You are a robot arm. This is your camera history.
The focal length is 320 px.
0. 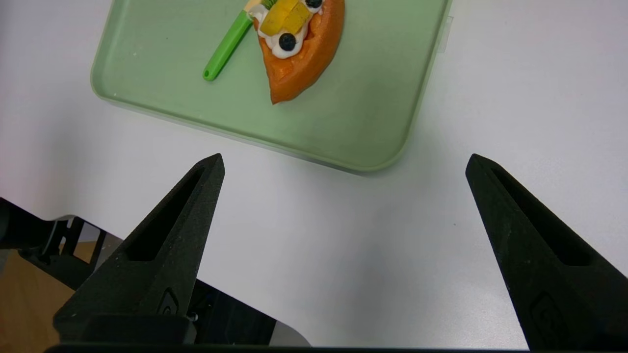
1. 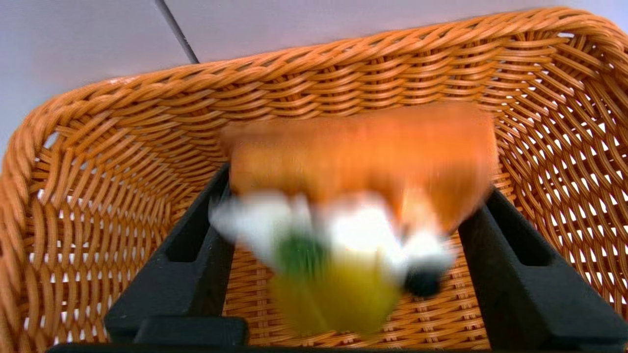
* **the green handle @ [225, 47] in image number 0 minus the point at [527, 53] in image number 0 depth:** 8 cm
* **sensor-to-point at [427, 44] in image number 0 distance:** 26 cm
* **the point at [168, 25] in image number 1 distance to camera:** 13 cm
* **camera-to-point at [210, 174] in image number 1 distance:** 21 cm
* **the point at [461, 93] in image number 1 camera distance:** 18 cm
